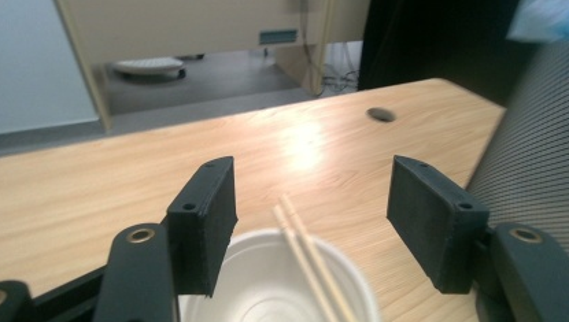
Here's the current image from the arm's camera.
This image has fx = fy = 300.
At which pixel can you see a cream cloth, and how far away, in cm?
This image doesn't seem to have a cream cloth in it.
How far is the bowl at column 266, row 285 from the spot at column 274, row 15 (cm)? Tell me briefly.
Roughly 146 centimetres.
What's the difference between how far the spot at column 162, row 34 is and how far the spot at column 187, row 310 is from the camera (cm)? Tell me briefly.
111 centimetres farther.
